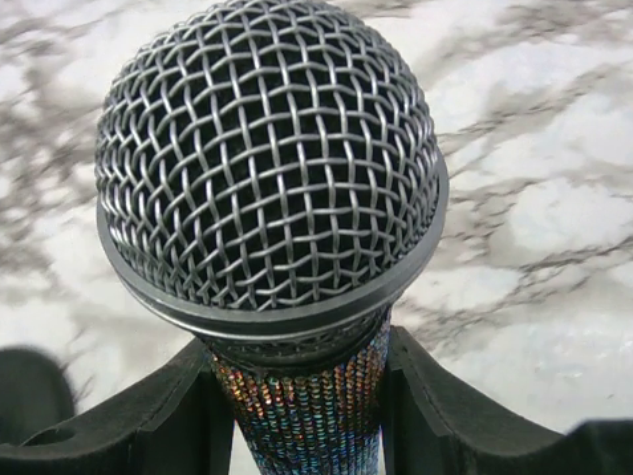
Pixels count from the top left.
depth from camera for the handle at x=315, y=466
Answer in cm. -> 12.0
Of the spot at pixel x=301, y=418 and the spot at pixel x=11, y=340, which lies nearer to the camera? -> spot at pixel x=301, y=418
The spot at pixel x=65, y=80 or the spot at pixel x=470, y=21, farther from camera? -> spot at pixel x=65, y=80
